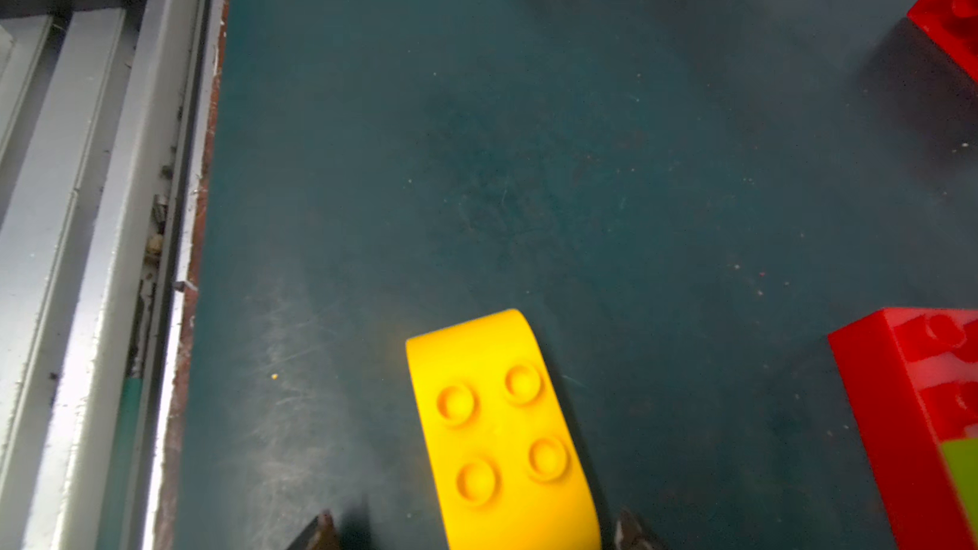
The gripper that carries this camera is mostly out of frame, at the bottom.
<question>How far does the arm still need to advance before the fingertips are even with the loose yellow round-topped lego brick, in metres? Answer in a sentence.</question>
<answer>The forward offset of the loose yellow round-topped lego brick from the gripper's fingertips along the gripper's axis is 0.006 meters.</answer>
<question>How far to the left or right of where the gripper is pointing is the loose yellow round-topped lego brick, in metres? Answer in a sentence.</question>
<answer>The sideways correction needed to align the end effector with the loose yellow round-topped lego brick is 0.007 meters right.</answer>
